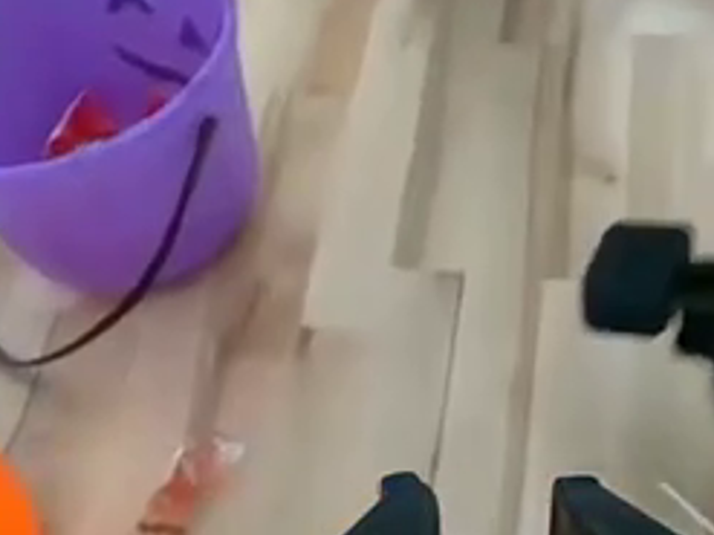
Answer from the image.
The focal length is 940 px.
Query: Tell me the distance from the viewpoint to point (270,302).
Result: 537 mm
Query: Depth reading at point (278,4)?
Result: 680 mm
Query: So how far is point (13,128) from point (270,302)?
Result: 182 mm
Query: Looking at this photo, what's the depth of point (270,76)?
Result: 641 mm
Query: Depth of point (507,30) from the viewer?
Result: 637 mm
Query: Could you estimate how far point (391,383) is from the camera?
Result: 496 mm
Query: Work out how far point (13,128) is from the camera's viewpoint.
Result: 564 mm
